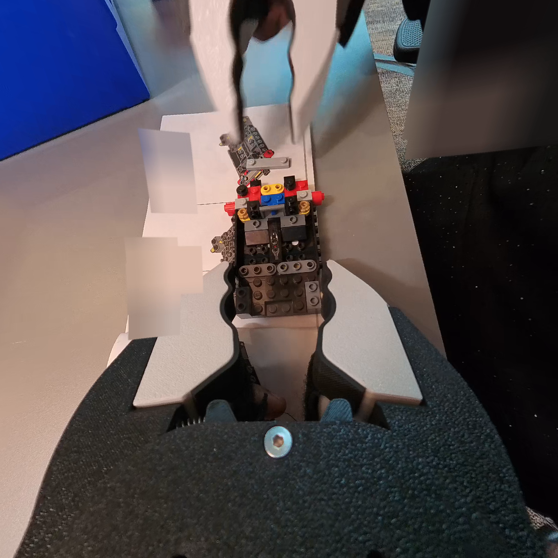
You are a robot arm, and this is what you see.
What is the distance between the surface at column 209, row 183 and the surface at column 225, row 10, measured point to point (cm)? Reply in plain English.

About 9.3 cm.

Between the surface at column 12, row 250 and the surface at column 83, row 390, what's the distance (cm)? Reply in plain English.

About 13.1 cm apart.

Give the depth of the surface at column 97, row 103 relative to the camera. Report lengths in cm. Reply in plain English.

It's about 20.8 cm away.

